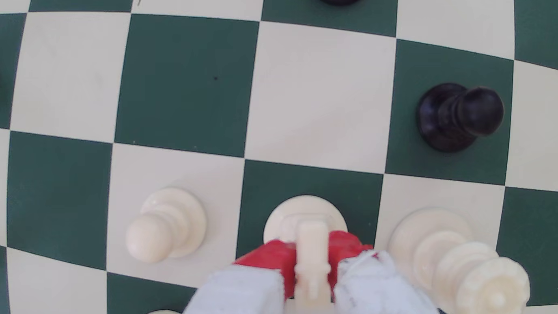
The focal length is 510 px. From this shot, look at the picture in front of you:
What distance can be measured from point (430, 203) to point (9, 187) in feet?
0.41

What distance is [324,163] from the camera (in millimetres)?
131

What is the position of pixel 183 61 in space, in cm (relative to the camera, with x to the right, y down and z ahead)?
(-2.6, -2.6, 13.1)

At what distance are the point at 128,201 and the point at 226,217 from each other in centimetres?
2.8

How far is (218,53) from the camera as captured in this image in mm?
131

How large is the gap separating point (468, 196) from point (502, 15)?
54mm

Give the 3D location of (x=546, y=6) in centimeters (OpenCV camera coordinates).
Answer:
(8.3, -4.6, 12.8)

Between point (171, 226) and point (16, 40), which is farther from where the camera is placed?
point (16, 40)

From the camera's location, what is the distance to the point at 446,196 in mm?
131

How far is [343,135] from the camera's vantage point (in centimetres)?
13.1

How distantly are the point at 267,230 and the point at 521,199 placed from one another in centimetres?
7.4

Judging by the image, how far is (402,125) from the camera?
0.13 m

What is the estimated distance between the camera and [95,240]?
133 millimetres

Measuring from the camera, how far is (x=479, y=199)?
0.13 metres

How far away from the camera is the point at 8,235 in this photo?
13.4 cm

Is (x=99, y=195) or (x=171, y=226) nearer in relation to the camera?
(x=171, y=226)

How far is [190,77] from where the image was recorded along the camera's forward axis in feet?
0.43

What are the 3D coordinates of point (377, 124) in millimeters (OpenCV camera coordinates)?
(26, -8, 131)

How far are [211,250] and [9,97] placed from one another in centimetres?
7.8

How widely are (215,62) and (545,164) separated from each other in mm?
100
